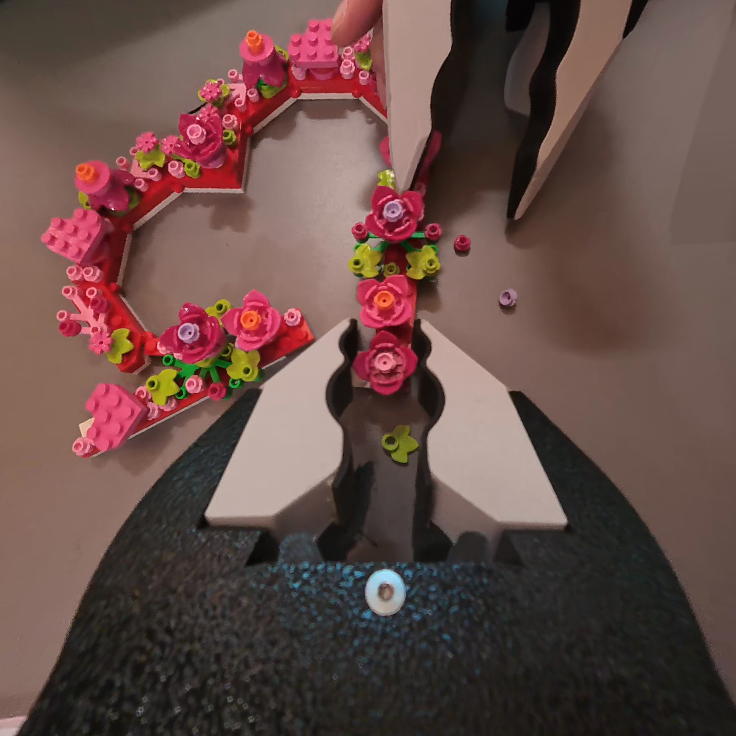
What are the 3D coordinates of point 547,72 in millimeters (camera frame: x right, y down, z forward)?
(67, -110, 119)

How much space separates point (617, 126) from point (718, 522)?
18.4cm

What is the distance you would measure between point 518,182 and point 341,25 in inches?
3.54

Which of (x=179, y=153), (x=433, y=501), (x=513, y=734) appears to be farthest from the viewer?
(x=179, y=153)

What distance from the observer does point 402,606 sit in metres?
0.050

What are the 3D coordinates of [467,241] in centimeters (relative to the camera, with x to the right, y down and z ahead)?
(4.6, -5.9, 15.3)

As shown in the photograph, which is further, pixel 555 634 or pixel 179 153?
pixel 179 153

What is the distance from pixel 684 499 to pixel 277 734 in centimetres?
16.7

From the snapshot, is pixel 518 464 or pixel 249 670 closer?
pixel 249 670

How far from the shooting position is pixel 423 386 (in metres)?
0.105

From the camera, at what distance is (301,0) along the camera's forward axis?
0.187 metres

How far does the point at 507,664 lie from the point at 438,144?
7.02 inches

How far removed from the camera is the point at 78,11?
201 millimetres

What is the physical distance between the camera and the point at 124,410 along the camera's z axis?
14.3 centimetres

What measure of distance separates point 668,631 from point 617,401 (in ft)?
0.376

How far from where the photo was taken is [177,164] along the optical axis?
16.1cm

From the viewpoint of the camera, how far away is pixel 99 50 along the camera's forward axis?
0.195 meters

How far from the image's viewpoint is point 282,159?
0.174 m

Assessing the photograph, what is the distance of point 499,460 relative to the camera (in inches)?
2.93

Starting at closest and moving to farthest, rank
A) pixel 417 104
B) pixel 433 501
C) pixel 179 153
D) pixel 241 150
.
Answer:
pixel 433 501, pixel 417 104, pixel 179 153, pixel 241 150

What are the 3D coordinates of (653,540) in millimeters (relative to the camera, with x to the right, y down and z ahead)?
(51, 30, 59)

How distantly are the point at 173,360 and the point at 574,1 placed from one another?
201mm

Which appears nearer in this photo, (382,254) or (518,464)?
(518,464)
